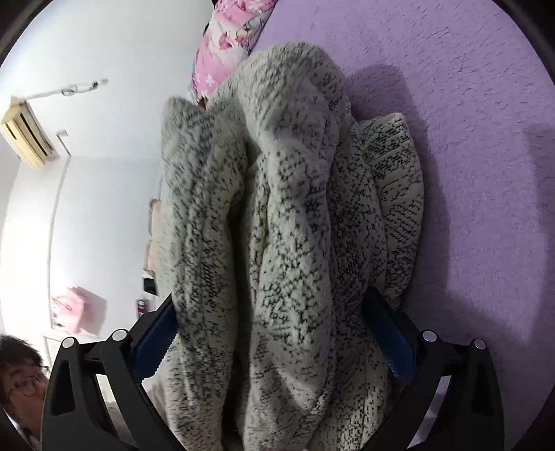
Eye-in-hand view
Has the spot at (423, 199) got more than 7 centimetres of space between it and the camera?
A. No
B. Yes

B

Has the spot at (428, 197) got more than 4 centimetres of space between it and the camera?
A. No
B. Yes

B

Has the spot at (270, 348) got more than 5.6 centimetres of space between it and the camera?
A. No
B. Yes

B

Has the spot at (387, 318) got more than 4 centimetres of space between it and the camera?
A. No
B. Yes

B

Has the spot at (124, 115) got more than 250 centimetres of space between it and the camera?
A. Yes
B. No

B

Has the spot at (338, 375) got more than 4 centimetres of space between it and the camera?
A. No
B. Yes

B

